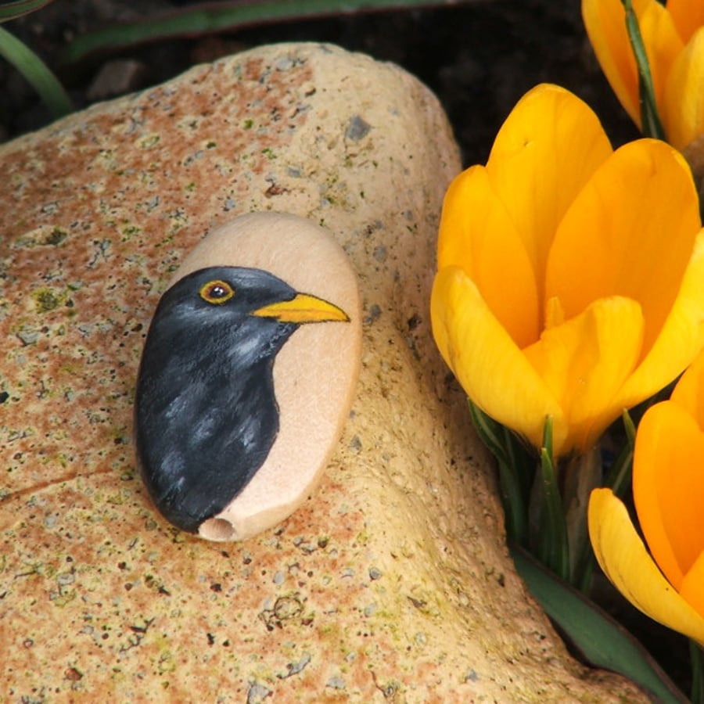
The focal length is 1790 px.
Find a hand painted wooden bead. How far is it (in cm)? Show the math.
Pixel: (247, 375)
Endpoints: (202, 536), (292, 215)
Span in pixels = sqrt((292 - 202)**2 + (536 - 215)**2) = 333 px
Actual span ~ 4.1 cm
Depth = focal length * actual span / span in pixels = 1790 * 4.1 / 333 = 22.0 cm
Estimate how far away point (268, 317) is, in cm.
22.2
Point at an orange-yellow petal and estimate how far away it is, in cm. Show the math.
Pixel: (544, 163)
Endpoints: (540, 296), (560, 88)
Span in pixels = sqrt((560 - 540)**2 + (296 - 88)**2) = 209 px
Actual span ~ 2.7 cm
Depth = focal length * actual span / span in pixels = 1790 * 2.7 / 209 = 23.1 cm
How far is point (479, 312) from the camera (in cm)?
20.7
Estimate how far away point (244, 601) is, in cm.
22.1
